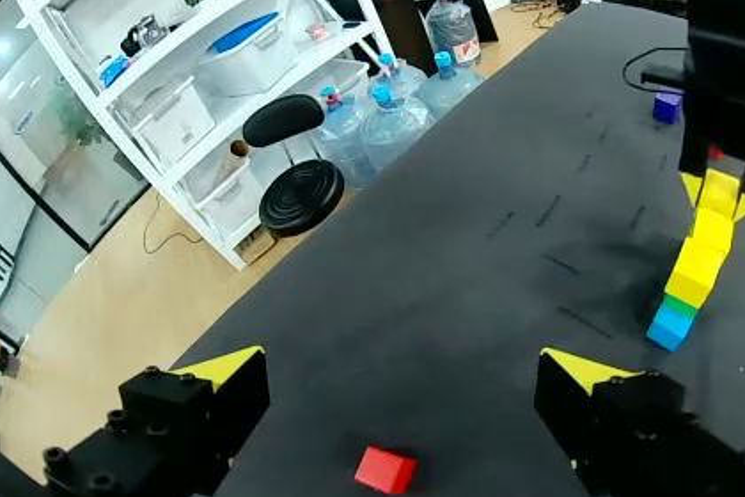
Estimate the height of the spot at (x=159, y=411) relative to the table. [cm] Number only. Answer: 24.6
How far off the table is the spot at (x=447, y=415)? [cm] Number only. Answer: 0.0
